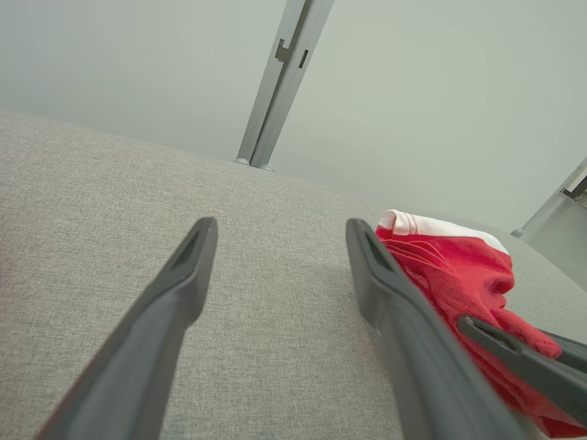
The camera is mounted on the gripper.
What distance separates the point at <422, 197> from the camera? Use inches. A rough figure will do. Format: JSON
Answer: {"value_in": 37}
How far away does the point at <366, 35> sit from the point where this was shot? Use inches. A rough figure will do. Format: JSON
Answer: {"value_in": 25}
Which is closer: the point at <576, 372>, the point at <291, 341>? Format: JSON
Answer: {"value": "point at <576, 372>"}
